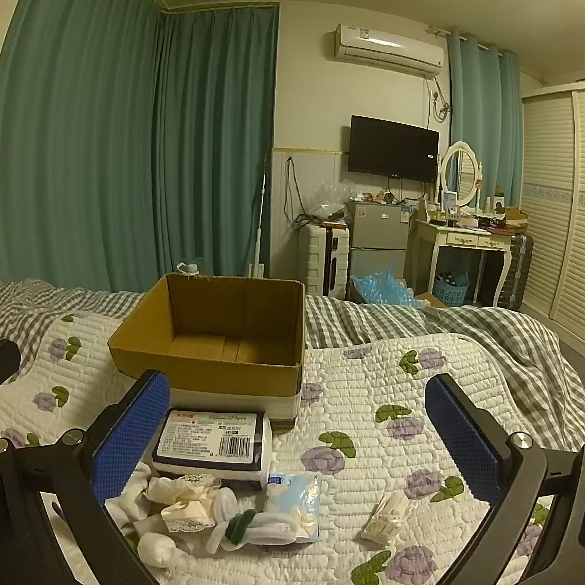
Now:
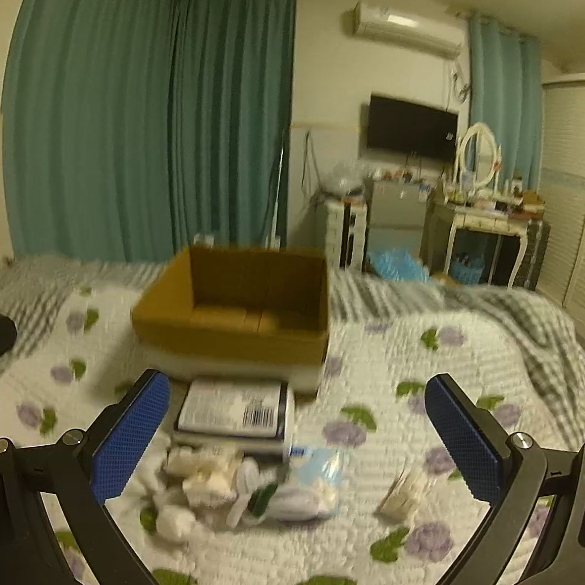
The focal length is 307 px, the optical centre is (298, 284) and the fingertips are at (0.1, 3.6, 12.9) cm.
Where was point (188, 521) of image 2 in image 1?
[168, 548]
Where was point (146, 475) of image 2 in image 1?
[127, 503]
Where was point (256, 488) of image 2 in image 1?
[234, 516]
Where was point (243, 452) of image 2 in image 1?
[221, 481]
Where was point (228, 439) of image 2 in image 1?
[205, 468]
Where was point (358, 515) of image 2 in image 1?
[338, 541]
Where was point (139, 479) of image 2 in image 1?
[120, 506]
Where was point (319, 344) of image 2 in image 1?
[295, 372]
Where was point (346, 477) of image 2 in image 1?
[325, 504]
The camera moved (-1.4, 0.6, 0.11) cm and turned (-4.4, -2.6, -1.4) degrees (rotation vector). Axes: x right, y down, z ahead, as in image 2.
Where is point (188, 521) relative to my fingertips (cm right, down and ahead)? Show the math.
Match in image 1: (168, 548)
Lens distortion: too large to triangulate
Depth ≈ 18.9 cm
Right of the camera ≈ -9.4 cm
Down from the camera ≈ 20.1 cm
From the fingertips = (right, down, depth) − fingertips = (-9.4, 20.1, 18.9) − (0.1, 3.6, 12.9) = (-9.5, 16.5, 6.0) cm
Is that point where the fingertips would close? no
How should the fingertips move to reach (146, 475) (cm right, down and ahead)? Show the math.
Match in image 1: (127, 503)
Lens distortion: too large to triangulate
Depth ≈ 25.0 cm
Right of the camera ≈ -16.2 cm
Down from the camera ≈ 20.4 cm
From the fingertips = (right, down, depth) − fingertips = (-16.2, 20.4, 25.0) − (0.1, 3.6, 12.9) = (-16.3, 16.8, 12.1) cm
Is that point where the fingertips would close? no
